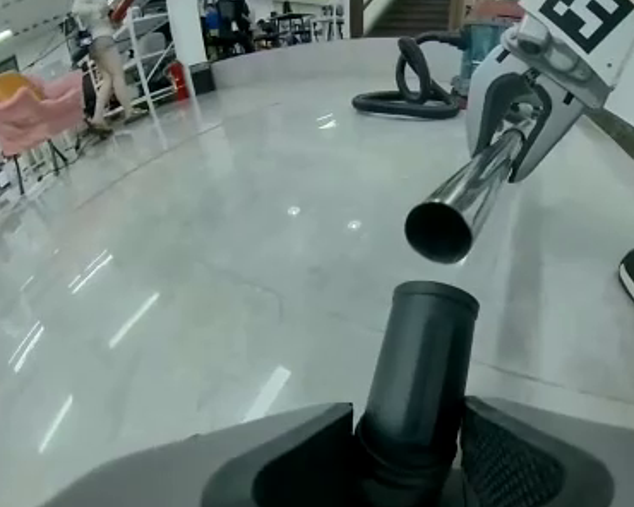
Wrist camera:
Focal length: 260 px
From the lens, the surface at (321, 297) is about 24.8 centimeters away.
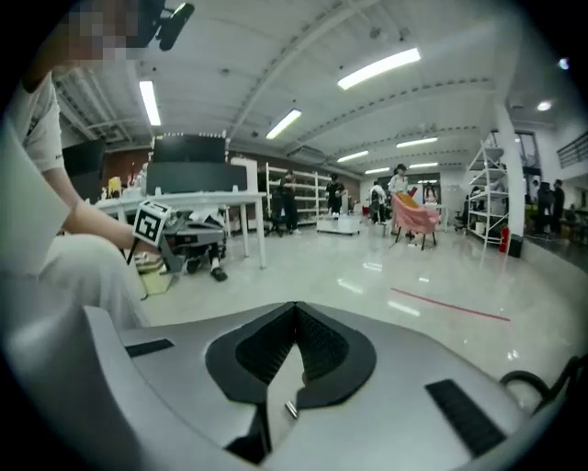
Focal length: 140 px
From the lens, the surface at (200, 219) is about 146.8 centimeters away.
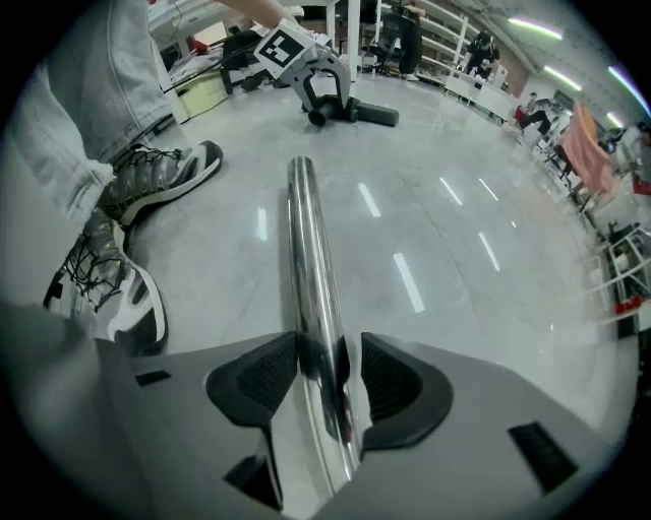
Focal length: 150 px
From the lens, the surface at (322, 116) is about 23.7 centimeters away.
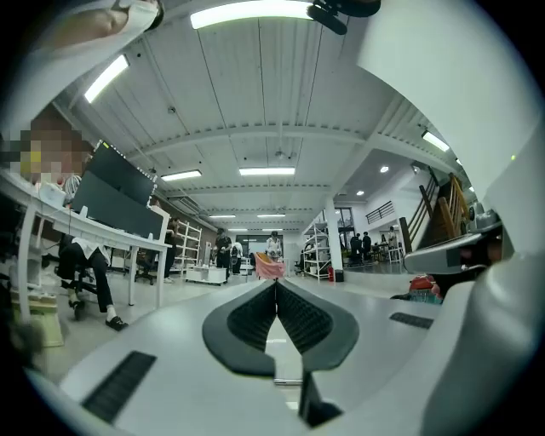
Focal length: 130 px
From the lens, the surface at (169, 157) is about 246.7 centimeters away.
